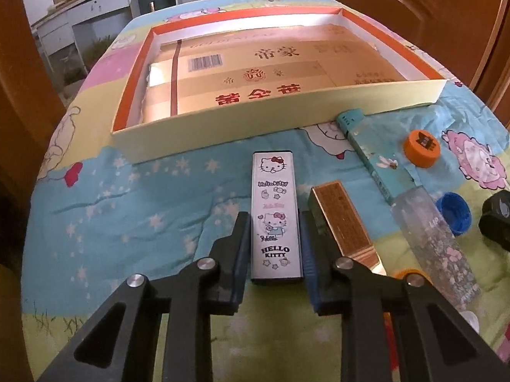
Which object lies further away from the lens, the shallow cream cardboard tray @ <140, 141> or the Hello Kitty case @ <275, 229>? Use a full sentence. Comparing the Hello Kitty case @ <275, 229> and the shallow cream cardboard tray @ <140, 141>, the more distant object is the shallow cream cardboard tray.
